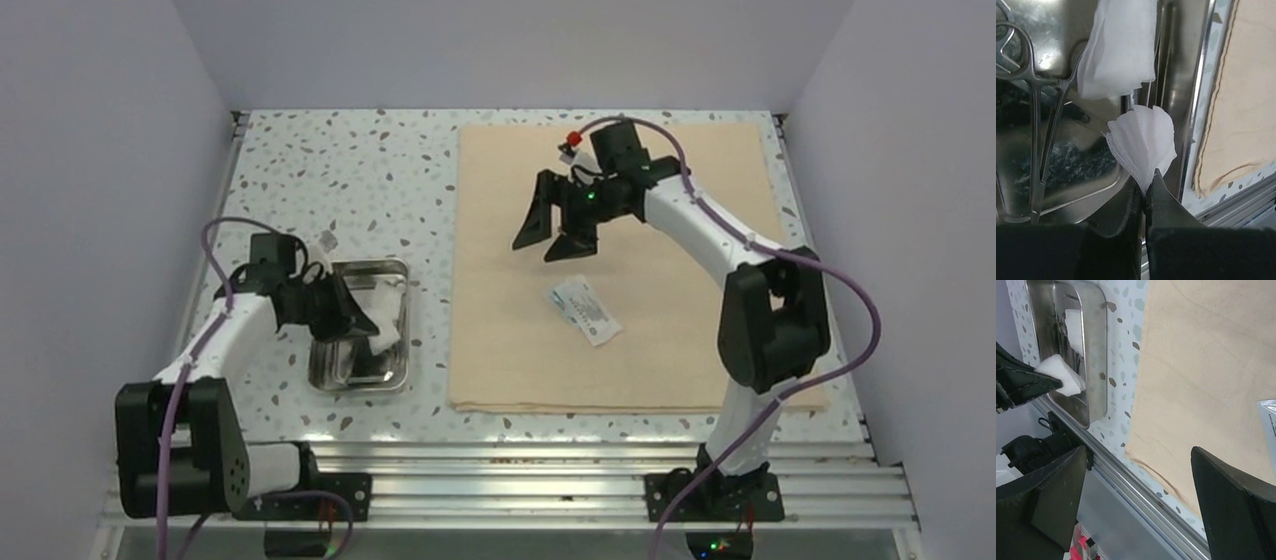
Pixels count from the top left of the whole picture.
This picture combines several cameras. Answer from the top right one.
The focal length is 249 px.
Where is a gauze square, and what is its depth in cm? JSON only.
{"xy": [1141, 140], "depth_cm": 11.5}
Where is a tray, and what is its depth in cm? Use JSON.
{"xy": [1082, 165], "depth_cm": 18.5}
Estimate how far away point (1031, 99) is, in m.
0.143
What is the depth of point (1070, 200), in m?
0.193
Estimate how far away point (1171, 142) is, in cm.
13.1
